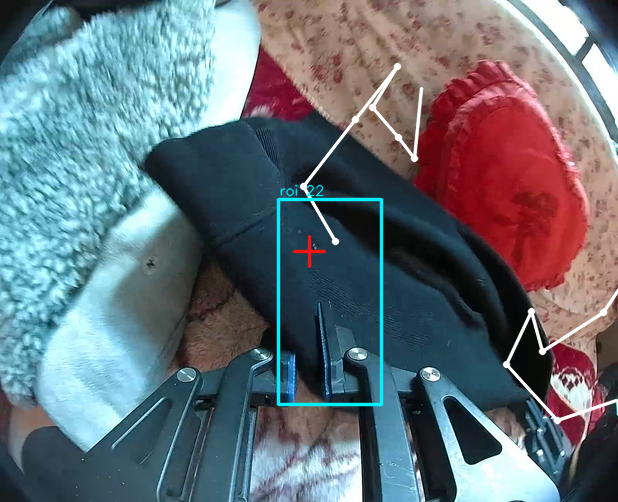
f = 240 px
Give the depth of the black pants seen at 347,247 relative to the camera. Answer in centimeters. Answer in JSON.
{"result_cm": 17.7}

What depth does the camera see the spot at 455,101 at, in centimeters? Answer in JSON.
{"result_cm": 25.0}

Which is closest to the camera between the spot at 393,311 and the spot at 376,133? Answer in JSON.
{"result": "spot at 393,311"}

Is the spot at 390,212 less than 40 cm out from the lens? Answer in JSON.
{"result": true}

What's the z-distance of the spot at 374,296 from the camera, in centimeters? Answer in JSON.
{"result_cm": 15.7}

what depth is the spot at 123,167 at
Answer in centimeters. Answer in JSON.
{"result_cm": 10.7}

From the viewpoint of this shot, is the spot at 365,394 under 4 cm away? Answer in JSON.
{"result": false}

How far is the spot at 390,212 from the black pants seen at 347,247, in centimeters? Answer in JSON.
{"result_cm": 4.9}

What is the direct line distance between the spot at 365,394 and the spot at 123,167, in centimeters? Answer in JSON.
{"result_cm": 16.8}

